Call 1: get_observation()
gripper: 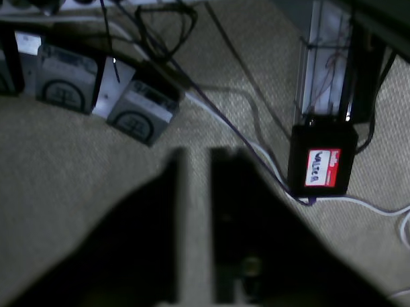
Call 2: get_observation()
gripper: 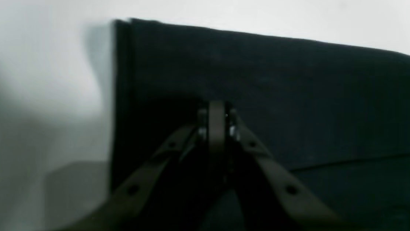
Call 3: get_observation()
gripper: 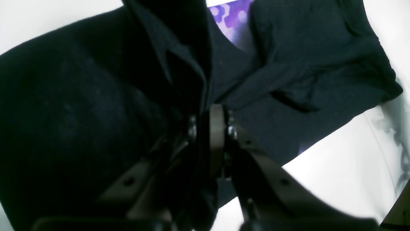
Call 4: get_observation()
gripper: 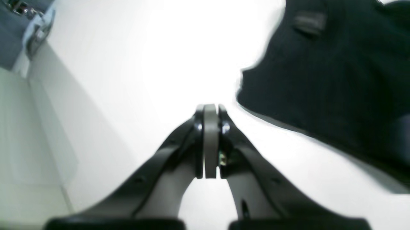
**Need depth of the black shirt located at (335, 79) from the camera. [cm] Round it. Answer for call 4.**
The estimated depth of the black shirt located at (335, 79) from the camera is 21 cm.

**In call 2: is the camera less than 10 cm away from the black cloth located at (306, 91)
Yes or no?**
No

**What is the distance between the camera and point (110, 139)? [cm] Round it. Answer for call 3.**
The camera sees point (110, 139) at a depth of 12 cm.

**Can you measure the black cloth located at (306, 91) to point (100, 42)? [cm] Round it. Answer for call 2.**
The distance from the black cloth located at (306, 91) to point (100, 42) is 14 cm.

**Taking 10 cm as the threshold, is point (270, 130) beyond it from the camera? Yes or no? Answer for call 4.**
Yes

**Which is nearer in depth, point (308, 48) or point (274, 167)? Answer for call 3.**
Comparing point (308, 48) and point (274, 167), the smaller distance from the camera belongs to point (274, 167).

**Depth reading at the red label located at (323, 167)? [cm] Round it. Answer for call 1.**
The camera depth at the red label located at (323, 167) is 59 cm.

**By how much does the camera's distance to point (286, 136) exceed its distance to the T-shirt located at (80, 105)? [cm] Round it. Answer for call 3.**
Compared with the T-shirt located at (80, 105), point (286, 136) is farther from the lens by 6 cm.

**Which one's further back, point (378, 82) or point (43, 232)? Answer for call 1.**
Of the pair point (378, 82) and point (43, 232), the one farther out is point (43, 232).

